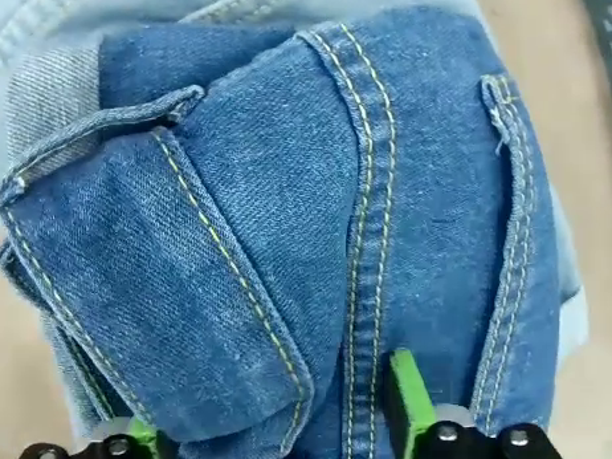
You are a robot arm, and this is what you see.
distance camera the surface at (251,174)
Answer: 107mm
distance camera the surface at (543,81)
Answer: 203mm
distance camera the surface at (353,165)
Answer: 113mm
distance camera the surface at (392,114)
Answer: 113mm
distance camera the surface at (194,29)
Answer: 118mm
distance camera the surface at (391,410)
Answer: 129mm
